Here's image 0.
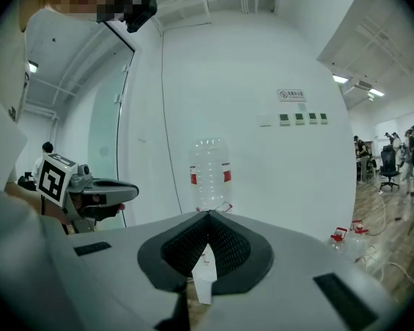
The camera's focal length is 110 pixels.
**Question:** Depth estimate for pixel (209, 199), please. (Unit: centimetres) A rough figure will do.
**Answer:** 61cm

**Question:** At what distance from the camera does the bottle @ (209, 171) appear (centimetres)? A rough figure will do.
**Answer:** 58cm

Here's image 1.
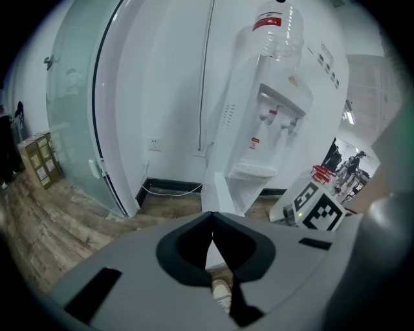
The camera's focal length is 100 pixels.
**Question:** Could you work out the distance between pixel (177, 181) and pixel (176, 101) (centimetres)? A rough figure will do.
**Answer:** 55cm

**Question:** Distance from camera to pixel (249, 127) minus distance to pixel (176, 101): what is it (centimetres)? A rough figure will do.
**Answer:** -13cm

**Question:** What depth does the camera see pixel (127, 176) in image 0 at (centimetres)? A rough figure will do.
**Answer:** 72cm

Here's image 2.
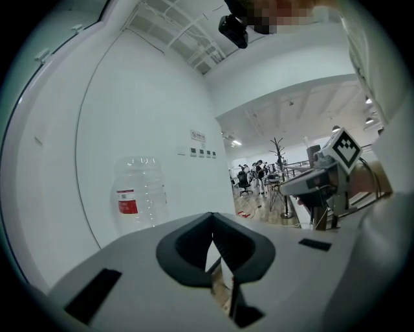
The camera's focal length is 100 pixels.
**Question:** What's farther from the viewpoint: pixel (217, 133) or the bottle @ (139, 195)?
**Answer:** Pixel (217, 133)

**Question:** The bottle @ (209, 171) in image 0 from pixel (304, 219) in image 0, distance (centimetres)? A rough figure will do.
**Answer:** 88cm

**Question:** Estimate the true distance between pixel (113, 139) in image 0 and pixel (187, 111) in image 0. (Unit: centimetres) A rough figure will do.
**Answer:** 61cm

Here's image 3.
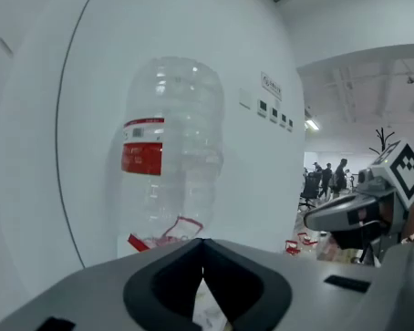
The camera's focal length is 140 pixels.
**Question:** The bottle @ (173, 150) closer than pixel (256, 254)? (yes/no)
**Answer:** No

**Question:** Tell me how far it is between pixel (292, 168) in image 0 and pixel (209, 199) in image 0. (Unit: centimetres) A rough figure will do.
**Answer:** 65cm

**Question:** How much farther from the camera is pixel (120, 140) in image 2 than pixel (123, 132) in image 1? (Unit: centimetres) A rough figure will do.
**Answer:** 14cm

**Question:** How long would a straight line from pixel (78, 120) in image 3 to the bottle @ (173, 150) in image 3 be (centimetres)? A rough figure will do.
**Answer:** 33cm

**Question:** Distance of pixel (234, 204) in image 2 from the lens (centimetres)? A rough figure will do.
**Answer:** 347cm

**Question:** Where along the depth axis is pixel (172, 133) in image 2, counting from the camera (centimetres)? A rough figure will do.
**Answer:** 85cm

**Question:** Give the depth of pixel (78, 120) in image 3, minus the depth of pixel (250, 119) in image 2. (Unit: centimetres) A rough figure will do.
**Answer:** -387cm

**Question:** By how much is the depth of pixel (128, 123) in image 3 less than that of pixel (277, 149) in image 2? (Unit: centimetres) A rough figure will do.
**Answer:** 162cm

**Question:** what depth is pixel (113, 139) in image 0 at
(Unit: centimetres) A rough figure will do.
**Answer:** 65cm

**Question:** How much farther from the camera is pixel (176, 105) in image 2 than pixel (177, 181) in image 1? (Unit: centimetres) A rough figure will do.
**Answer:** 21cm

